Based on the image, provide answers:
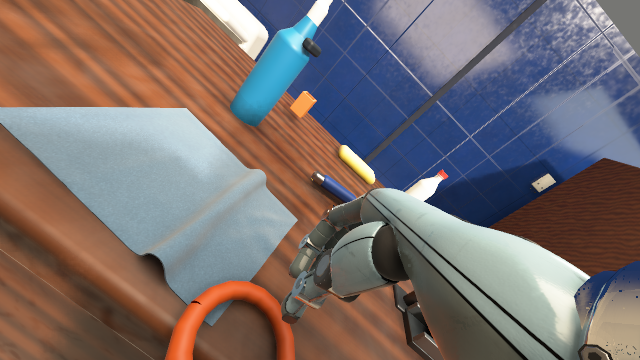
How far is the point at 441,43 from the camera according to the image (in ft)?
6.606

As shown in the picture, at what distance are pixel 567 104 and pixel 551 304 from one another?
2933 millimetres

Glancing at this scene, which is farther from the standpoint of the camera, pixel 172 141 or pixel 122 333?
pixel 172 141

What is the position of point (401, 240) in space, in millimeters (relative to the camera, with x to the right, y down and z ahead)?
(32, 24, 93)

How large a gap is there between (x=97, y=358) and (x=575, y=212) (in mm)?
2622

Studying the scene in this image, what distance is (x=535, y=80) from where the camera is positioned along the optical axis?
1986 millimetres

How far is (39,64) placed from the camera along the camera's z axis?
0.240 m

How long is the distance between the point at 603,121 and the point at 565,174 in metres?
0.505

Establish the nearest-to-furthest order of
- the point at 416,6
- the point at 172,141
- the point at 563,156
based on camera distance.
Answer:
the point at 172,141
the point at 416,6
the point at 563,156

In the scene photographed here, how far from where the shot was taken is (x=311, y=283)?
5.87 inches

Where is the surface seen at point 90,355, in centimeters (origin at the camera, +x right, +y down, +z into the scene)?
(-26.9, 20.6, 27.4)

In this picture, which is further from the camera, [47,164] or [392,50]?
[392,50]

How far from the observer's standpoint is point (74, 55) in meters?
0.281

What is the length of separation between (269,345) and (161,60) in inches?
18.61

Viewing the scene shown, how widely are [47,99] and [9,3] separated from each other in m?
0.164

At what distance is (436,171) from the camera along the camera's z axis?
2406 millimetres

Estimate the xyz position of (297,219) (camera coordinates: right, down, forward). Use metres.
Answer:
(-0.036, 0.063, 0.371)

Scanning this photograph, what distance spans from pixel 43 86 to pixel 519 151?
2922 mm

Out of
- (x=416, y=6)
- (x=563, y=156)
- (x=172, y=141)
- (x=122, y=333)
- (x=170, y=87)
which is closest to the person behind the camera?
(x=122, y=333)

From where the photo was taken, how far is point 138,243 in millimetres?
191

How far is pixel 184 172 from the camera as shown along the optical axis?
275 millimetres

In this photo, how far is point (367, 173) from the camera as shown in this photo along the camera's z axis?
765mm
